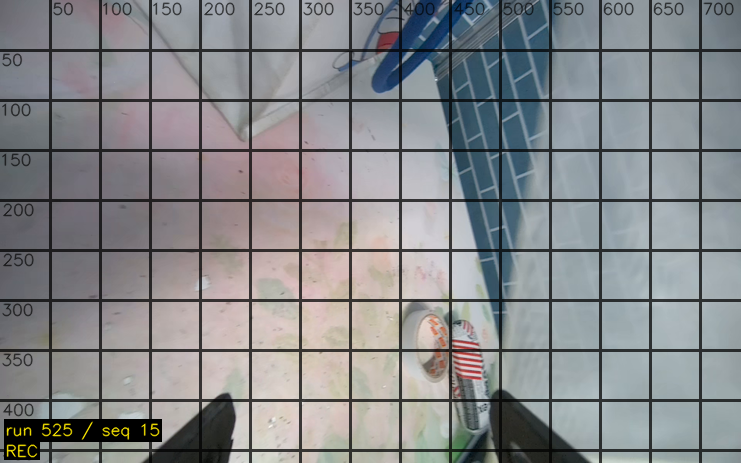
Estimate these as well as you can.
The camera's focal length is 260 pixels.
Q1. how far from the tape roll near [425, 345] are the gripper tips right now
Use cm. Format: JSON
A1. {"result_cm": 33}

